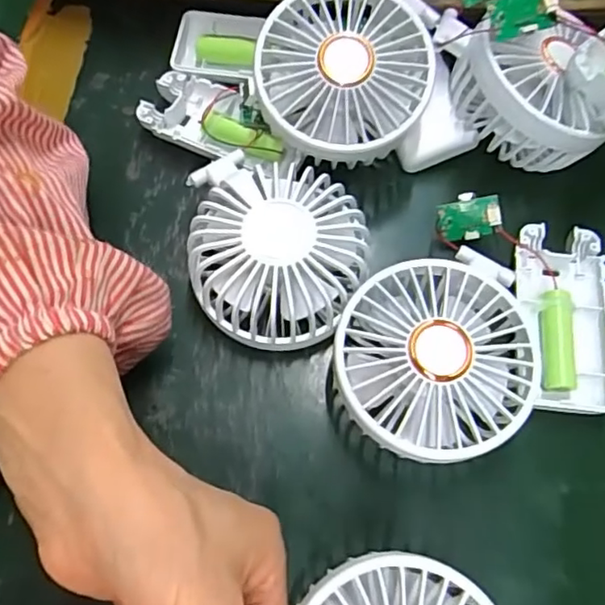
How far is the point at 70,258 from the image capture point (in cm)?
23.0

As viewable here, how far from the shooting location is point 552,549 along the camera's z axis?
0.267 meters

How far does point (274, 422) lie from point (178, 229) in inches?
4.59

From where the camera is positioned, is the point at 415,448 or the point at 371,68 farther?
the point at 371,68

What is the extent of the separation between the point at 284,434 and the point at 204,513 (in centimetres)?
8.2

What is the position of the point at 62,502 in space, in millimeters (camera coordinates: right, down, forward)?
(-79, 65, 197)

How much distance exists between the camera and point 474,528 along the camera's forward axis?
0.269 meters

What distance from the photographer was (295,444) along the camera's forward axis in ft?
0.920

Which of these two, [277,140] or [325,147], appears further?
[277,140]

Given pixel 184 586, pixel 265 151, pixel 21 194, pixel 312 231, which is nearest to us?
pixel 184 586

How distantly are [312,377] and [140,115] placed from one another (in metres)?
0.171

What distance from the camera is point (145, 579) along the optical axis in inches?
7.43

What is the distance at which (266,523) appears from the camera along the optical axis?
23.1cm

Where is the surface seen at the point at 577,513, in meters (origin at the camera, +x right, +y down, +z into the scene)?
(0.125, 0.096, 0.273)

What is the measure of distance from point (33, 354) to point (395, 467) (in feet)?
0.538

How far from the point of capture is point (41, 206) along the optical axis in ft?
0.773

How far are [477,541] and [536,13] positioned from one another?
9.54 inches

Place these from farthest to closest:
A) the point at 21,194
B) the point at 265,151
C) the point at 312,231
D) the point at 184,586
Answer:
the point at 265,151 → the point at 312,231 → the point at 21,194 → the point at 184,586

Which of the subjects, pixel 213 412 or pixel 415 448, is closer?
pixel 415 448

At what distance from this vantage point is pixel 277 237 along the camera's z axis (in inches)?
10.55

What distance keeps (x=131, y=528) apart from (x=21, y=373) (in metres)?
0.068

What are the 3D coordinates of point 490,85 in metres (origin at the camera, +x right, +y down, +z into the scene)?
(0.091, -0.106, 0.291)

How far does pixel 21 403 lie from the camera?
210 millimetres
